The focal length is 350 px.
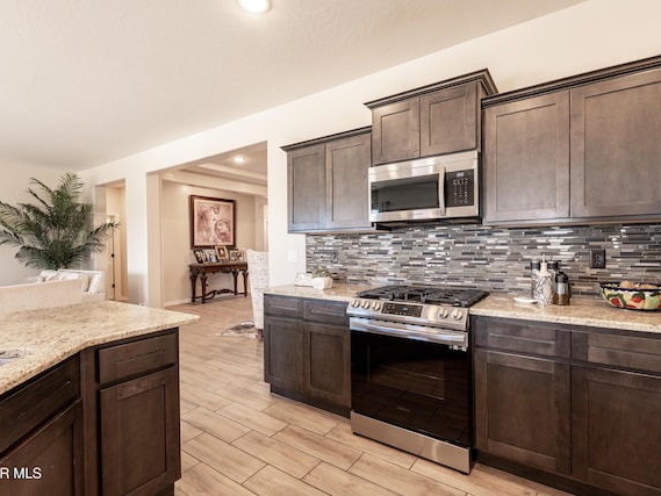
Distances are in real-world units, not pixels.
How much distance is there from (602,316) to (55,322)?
2.65 meters

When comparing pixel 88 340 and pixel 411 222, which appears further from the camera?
pixel 411 222

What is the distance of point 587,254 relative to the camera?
7.05 feet

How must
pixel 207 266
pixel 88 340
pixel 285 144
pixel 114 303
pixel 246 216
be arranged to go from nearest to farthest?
pixel 88 340, pixel 114 303, pixel 285 144, pixel 207 266, pixel 246 216

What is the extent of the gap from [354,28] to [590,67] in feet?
5.01

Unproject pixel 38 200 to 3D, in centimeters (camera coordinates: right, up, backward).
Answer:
(-509, 83, -609)

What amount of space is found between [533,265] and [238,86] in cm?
287

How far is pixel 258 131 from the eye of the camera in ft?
12.6

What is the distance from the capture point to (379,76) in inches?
118

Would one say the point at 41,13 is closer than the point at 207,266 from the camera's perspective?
Yes

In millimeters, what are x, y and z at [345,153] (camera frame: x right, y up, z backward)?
(121, 754, -2781)

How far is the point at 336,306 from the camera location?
247 centimetres

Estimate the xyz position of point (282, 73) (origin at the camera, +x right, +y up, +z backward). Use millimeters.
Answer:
(-409, 1498, -2988)

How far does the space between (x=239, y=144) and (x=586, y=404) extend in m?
3.84

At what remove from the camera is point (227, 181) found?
24.8 ft

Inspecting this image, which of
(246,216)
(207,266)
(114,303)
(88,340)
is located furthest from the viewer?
(246,216)

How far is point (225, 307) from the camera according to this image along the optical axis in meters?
6.74

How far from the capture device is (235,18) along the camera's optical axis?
227 cm

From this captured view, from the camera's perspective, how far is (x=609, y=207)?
1.84 m

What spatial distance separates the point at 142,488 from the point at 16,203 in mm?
6640

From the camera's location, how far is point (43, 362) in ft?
3.76

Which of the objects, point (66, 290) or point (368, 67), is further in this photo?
point (368, 67)

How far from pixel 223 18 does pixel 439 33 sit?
4.87 ft
